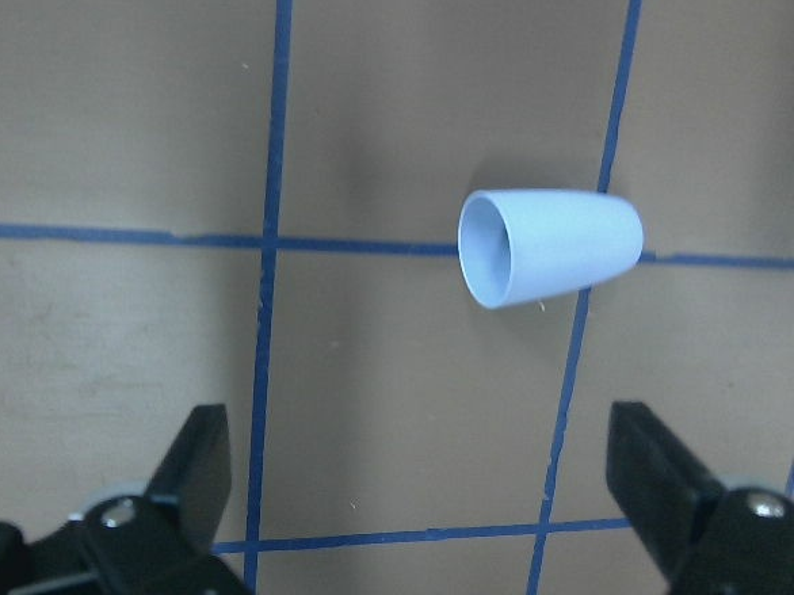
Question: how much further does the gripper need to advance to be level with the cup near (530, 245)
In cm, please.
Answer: 24.3

